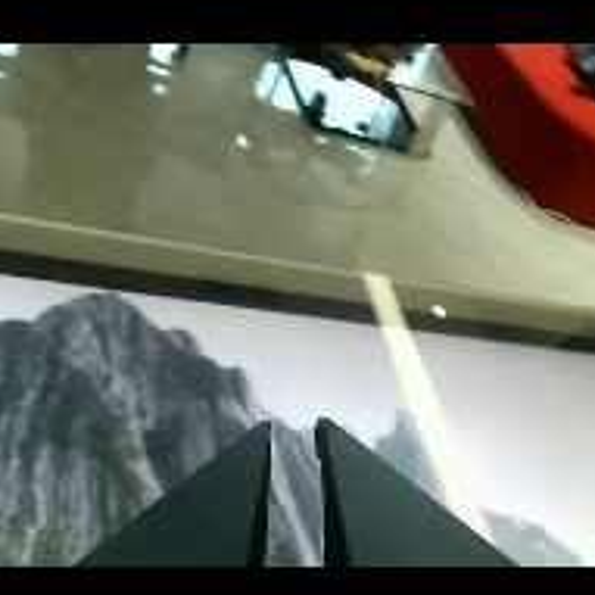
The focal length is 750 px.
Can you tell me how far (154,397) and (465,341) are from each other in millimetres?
513

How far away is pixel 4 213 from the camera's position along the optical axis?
92.6 centimetres

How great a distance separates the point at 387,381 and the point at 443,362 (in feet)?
0.381

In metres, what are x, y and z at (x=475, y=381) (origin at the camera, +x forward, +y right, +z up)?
(1.073, 0.253, -0.120)

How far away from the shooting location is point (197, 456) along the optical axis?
805mm

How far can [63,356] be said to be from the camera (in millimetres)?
834

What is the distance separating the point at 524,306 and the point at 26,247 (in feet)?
2.559

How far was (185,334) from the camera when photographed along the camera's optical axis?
36.63 inches

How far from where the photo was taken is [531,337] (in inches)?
47.46

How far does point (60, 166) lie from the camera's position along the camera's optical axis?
108.7 cm

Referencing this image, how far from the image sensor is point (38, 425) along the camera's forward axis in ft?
2.486

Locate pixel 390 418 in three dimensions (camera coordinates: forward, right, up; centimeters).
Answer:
(95.6, 11.9, -15.5)

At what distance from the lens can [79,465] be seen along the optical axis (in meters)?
0.743

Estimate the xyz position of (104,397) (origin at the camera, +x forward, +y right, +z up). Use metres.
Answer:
(0.814, -0.212, -0.110)

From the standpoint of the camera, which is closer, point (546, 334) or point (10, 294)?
point (10, 294)

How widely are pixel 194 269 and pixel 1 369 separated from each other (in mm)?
315

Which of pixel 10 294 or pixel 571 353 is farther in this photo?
pixel 571 353

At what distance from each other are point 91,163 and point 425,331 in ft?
1.835

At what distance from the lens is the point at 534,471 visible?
984 millimetres

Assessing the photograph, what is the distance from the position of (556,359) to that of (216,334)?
0.565 m
